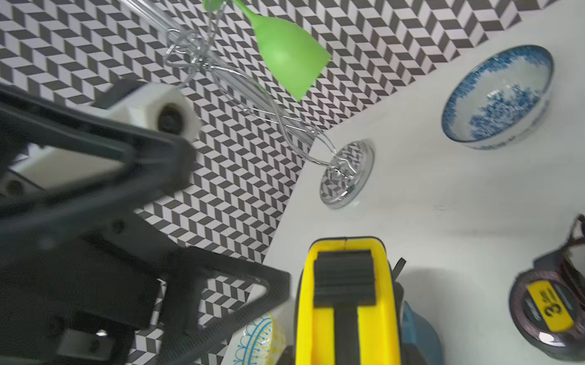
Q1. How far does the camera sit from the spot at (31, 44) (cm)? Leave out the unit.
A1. 59.1

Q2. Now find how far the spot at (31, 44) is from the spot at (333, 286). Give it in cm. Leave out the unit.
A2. 74.8

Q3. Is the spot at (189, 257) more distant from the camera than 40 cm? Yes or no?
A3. no

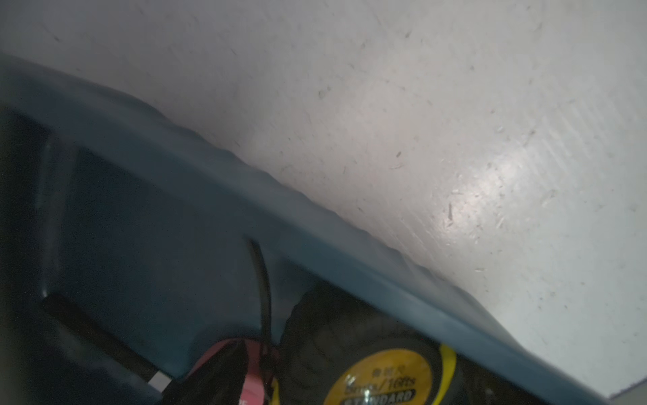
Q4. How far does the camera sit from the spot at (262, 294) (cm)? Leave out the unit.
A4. 11.8

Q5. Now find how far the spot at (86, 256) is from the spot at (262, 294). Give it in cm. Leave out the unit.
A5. 9.3

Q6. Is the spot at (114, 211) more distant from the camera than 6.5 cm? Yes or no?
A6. yes

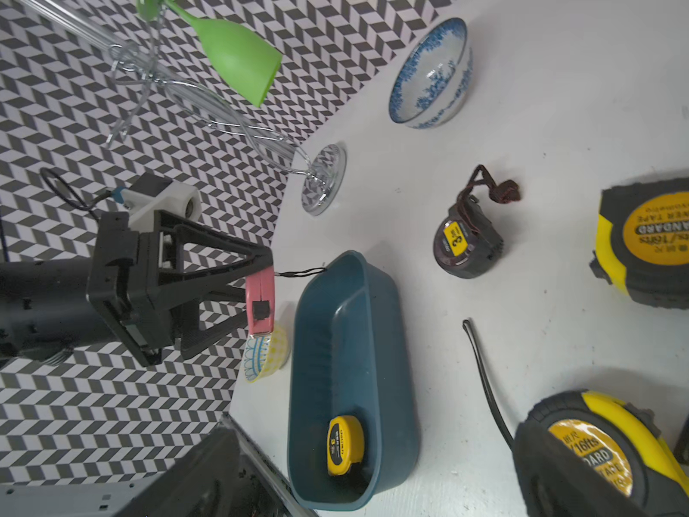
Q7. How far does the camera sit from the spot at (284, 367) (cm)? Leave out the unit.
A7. 50.5

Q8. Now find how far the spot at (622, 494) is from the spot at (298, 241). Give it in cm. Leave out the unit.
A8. 58.1

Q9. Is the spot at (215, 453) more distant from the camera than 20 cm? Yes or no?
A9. no

